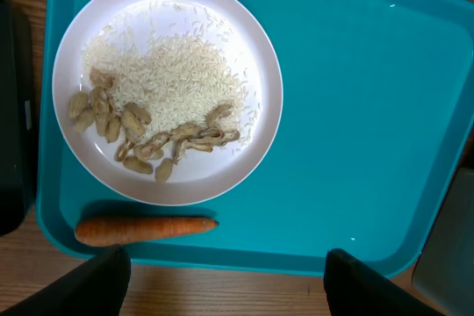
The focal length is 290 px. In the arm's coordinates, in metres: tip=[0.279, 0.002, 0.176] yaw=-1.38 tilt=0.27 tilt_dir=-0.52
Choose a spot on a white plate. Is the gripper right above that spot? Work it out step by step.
White plate: at (208, 174)
Going straight down, the gripper lands at: (194, 149)
Gap right in the image ≈ 0.013 m
Gap up in the image ≈ -0.026 m
Image right, in the arm's axes = (cos(yaw), sin(yaw)) = (cos(-1.38), sin(-1.38)) = (0.190, -0.982)
Image up, in the arm's axes = (-sin(yaw), cos(yaw)) = (0.982, 0.190)
Move = gap right × image right + gap up × image up = 0.013 × (0.190, -0.982) + (-0.026) × (0.982, 0.190) = (-0.023, -0.018) m
Goal = tip + move = (0.279, 0.002) + (-0.023, -0.018) = (0.256, -0.016) m
Length of the move = √((-0.023)² + (-0.018)²) = 0.029 m
Lined up (within 0.02 m)? 0.029 ≥ 0.02, so no
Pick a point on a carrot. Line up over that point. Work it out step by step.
Carrot: at (101, 232)
Going straight down, the gripper lands at: (194, 149)
Gap right in the image ≈ -0.085 m
Gap up in the image ≈ -0.070 m
Image right, in the arm's axes = (cos(yaw), sin(yaw)) = (cos(-1.38), sin(-1.38)) = (0.190, -0.982)
Image up, in the arm's axes = (-sin(yaw), cos(yaw)) = (0.982, 0.190)
Move = gap right × image right + gap up × image up = -0.085 × (0.190, -0.982) + (-0.070) × (0.982, 0.190) = (-0.085, 0.070) m
Goal = tip + move = (0.279, 0.002) + (-0.085, 0.070) = (0.194, 0.072) m
Length of the move = √((-0.085)² + 0.070²) = 0.110 m
Lined up to begin with (within 0.02 m)? 0.110 ≥ 0.02, so no
